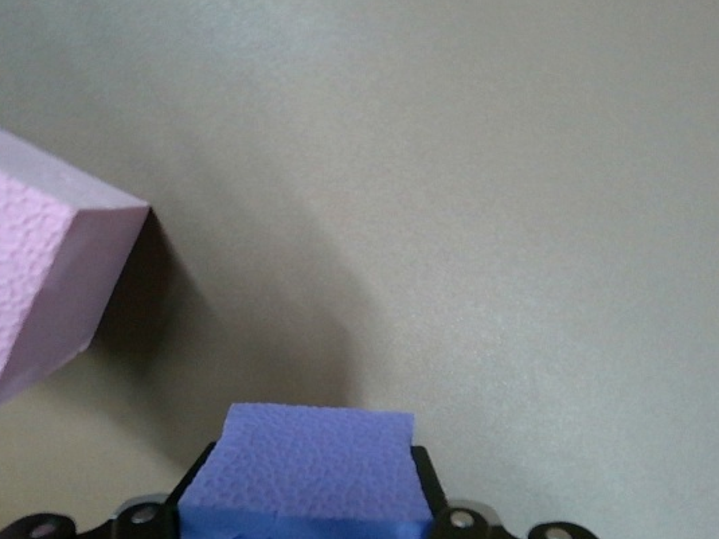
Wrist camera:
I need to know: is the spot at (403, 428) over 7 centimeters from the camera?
yes
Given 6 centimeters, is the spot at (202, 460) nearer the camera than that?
no
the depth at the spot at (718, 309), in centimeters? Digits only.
20.6
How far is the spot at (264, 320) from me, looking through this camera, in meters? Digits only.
0.194
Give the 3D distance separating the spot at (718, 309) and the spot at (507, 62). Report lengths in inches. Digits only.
5.0
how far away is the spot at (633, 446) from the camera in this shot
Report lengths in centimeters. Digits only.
21.2
